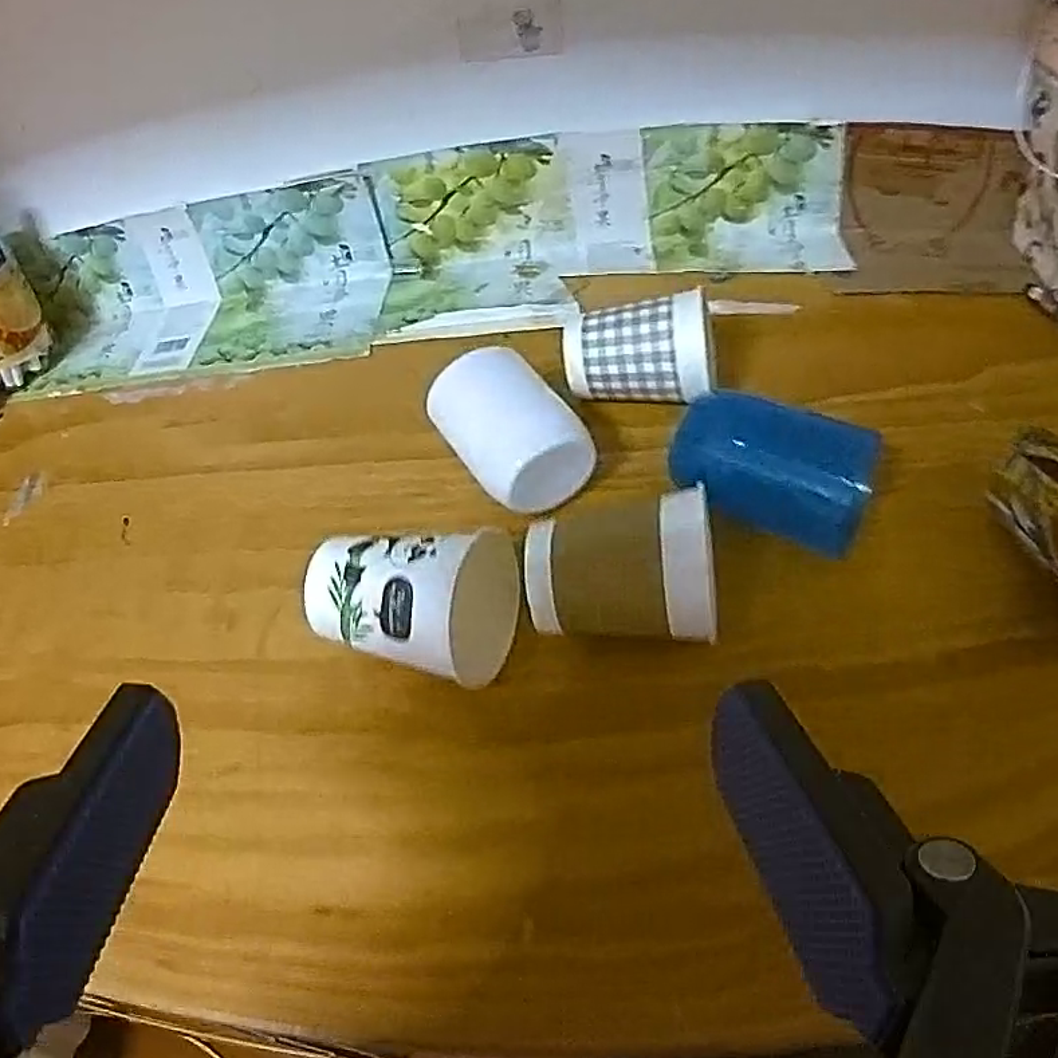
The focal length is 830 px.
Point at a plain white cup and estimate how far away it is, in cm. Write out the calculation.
Pixel: (511, 427)
Edge pixels: (465, 468), (555, 393)
Apparent size = √((555 - 465)² + (468 - 393)²) = 117 px
Real size ≈ 6.3 cm
Depth = focal length × real size / apparent size = 830 × 6.3 / 117 = 44.7 cm
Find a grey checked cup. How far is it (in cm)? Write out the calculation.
Pixel: (638, 346)
Edge pixels: (630, 302), (645, 403)
Apparent size = √((645 - 630)² + (403 - 302)²) = 102 px
Real size ≈ 5.9 cm
Depth = focal length × real size / apparent size = 830 × 5.9 / 102 = 48.0 cm
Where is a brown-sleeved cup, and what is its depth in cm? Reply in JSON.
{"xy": [618, 581], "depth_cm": 34.7}
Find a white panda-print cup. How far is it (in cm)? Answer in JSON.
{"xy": [410, 605], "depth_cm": 35.0}
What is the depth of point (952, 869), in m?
0.071
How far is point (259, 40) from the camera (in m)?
0.526
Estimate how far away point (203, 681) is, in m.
0.414
